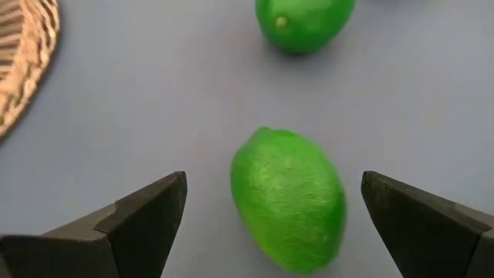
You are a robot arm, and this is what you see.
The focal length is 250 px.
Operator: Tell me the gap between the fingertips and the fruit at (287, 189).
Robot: It's 0.01 m.
